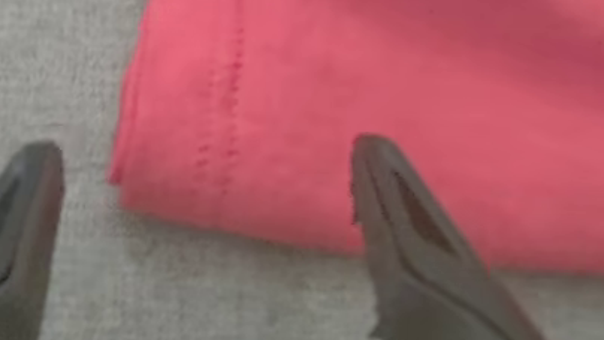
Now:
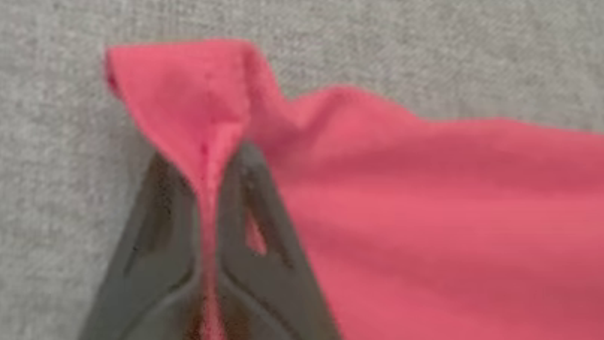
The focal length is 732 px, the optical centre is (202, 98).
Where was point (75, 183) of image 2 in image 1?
out of view
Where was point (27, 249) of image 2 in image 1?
out of view
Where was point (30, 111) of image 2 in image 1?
out of view
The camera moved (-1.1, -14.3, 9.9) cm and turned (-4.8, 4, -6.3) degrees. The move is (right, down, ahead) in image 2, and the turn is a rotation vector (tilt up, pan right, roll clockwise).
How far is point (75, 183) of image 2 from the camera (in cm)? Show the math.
Match in image 1: out of view, so can't triangulate
Estimated depth ≈ 9.9 cm
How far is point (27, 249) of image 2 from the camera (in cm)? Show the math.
Match in image 1: out of view, so can't triangulate
Estimated depth ≈ 9.3 cm
